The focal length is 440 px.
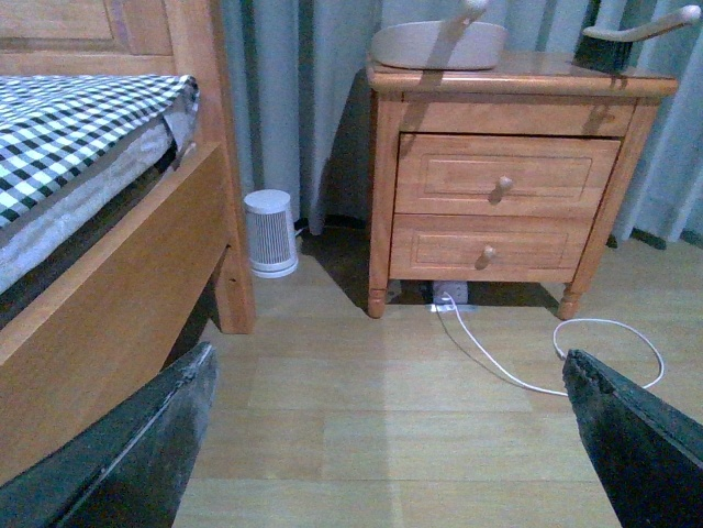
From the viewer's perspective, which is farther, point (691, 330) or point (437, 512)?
point (691, 330)

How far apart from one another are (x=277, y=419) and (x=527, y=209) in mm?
578

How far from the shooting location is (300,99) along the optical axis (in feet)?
3.41

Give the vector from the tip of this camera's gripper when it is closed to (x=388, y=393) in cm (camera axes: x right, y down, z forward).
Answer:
(5.7, 19.5, 67.2)

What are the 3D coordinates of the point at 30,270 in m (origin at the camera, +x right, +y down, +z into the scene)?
(-0.234, 0.000, 0.317)

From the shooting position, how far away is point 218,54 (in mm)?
621

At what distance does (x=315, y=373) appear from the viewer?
0.81 meters

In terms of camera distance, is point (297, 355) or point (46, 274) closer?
point (46, 274)

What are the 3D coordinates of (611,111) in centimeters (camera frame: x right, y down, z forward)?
(42.5, -25.8, 70.9)

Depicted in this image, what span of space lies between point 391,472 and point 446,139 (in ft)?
1.76

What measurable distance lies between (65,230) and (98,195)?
0.06 m

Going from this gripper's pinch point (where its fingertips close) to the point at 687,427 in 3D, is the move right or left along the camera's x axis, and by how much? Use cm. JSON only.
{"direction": "right", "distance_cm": 4.7}

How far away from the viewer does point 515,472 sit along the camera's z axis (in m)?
0.65

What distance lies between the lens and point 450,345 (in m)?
0.88

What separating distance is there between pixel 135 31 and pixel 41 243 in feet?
1.39

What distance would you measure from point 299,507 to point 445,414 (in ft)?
0.92

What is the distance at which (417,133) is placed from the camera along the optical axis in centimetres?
73.3

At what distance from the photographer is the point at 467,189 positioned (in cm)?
78.4

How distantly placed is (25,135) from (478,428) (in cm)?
69.6

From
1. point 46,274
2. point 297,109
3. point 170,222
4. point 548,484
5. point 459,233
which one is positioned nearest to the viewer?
point 46,274

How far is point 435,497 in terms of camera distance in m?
0.61

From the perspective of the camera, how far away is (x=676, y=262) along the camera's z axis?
113.9cm

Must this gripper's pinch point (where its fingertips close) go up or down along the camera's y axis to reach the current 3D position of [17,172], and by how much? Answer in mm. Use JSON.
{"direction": "up", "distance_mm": 93}

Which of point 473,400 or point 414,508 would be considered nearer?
point 414,508

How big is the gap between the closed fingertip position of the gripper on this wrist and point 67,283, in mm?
319

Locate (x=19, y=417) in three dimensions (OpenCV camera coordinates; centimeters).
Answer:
(-20.9, 9.2, 27.3)

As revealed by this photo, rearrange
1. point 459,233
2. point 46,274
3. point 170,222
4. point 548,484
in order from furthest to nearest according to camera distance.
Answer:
point 459,233 → point 548,484 → point 170,222 → point 46,274
